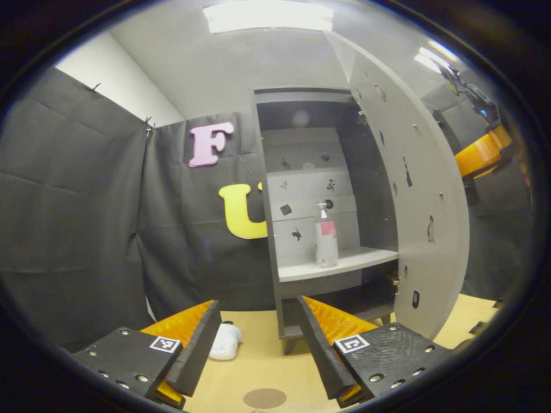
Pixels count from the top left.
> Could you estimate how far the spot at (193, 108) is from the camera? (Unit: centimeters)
About 233.0 cm
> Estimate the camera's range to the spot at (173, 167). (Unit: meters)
About 0.980 m
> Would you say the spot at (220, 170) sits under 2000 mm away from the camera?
Yep
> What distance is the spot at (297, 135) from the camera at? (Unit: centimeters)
About 82.5 cm
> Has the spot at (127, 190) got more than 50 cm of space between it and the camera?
Yep
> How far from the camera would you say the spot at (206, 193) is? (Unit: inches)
About 37.9 in
